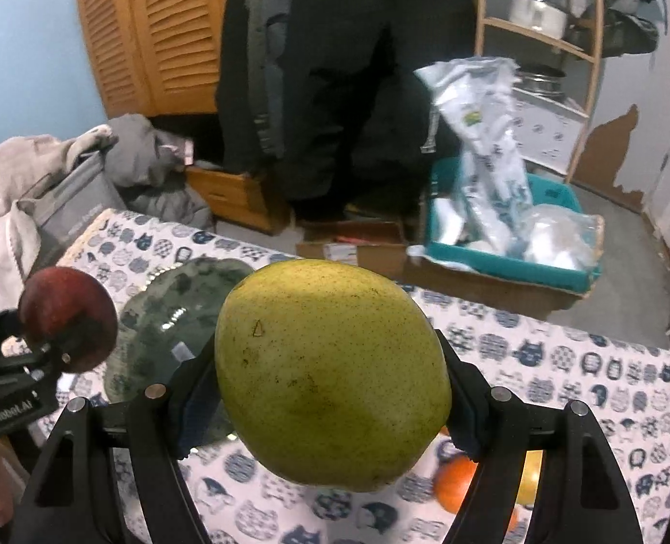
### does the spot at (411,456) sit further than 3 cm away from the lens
yes

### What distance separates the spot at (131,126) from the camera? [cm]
64.3 cm

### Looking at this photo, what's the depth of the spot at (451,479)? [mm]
202 mm

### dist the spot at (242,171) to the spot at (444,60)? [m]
0.491 m

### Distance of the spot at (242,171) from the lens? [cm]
63.5 cm

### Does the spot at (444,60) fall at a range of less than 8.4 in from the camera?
no

